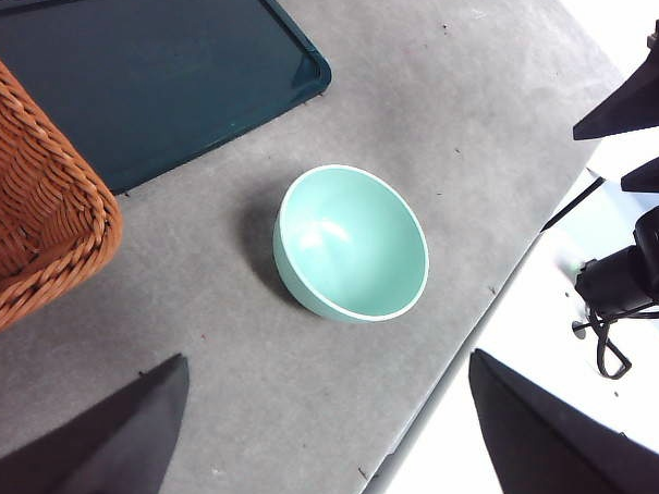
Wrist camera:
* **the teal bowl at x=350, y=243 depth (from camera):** 41cm
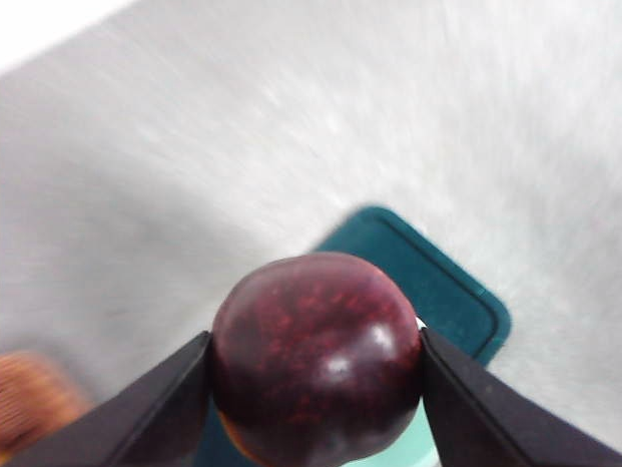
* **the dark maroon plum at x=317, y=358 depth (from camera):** 10cm
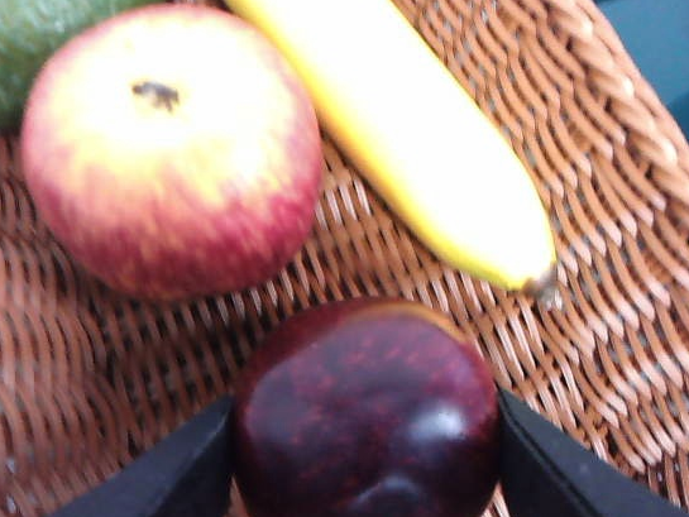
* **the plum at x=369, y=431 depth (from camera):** 10cm
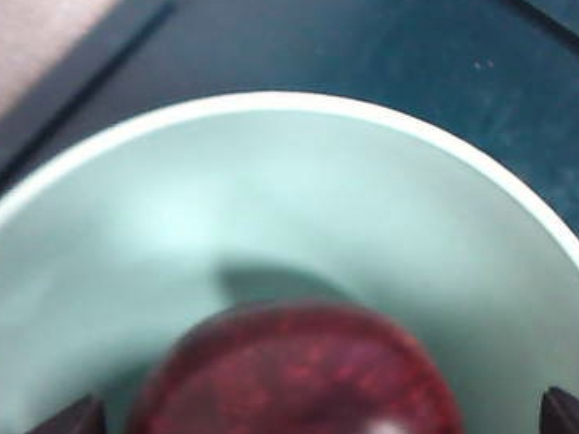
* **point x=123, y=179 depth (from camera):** 14cm
